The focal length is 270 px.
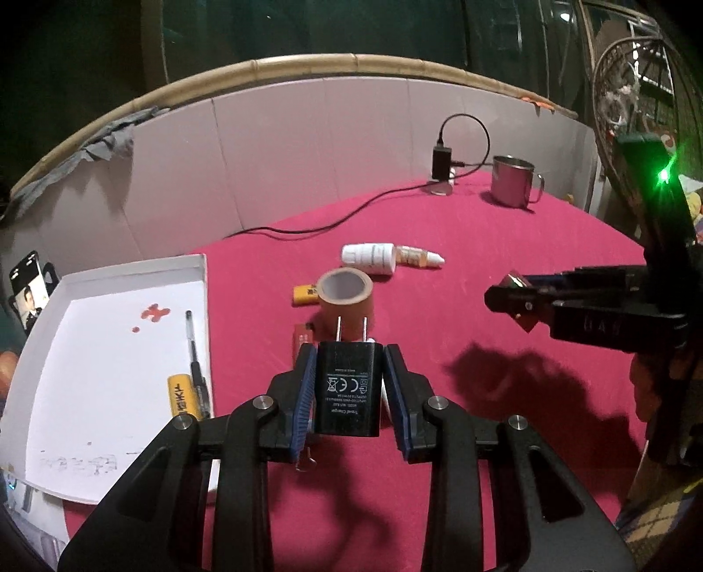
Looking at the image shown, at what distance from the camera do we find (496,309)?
170 mm

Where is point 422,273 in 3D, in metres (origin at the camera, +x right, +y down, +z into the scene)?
(0.090, -0.017, 0.319)

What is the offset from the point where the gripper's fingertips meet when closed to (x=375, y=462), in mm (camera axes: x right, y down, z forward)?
(20, 87, 31)

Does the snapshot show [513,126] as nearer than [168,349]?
No

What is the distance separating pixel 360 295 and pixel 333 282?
37 mm

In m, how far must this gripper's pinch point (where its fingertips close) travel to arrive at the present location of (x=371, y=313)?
0.120

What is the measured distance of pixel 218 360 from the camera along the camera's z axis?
241 mm

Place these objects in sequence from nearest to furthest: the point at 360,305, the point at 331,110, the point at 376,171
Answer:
the point at 360,305 → the point at 331,110 → the point at 376,171

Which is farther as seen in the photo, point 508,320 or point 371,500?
point 508,320

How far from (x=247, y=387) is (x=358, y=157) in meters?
0.458

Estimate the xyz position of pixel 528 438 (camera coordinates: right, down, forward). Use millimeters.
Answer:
(50, 42, 54)

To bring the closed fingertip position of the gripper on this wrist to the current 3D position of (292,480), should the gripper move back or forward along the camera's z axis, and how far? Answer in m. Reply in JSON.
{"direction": "forward", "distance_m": 0.022}

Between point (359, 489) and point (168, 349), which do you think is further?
point (168, 349)

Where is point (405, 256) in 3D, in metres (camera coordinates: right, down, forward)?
(0.070, -0.039, 0.327)

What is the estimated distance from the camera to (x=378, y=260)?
30.1 centimetres

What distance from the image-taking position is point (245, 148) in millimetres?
384

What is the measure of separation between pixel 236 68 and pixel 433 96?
0.429 metres

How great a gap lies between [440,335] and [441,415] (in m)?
0.185

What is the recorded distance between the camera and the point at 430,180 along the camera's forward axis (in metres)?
0.504

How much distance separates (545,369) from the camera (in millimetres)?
194

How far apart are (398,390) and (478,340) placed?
7.26 inches

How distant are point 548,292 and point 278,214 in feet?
1.477

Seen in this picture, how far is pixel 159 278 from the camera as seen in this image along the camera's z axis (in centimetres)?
31.3

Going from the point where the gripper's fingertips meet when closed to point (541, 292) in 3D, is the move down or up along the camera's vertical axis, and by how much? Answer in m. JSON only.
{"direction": "up", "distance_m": 0.032}

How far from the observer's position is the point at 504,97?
0.586 meters

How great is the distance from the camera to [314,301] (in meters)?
0.292

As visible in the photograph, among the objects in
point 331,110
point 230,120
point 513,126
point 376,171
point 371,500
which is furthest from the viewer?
point 513,126
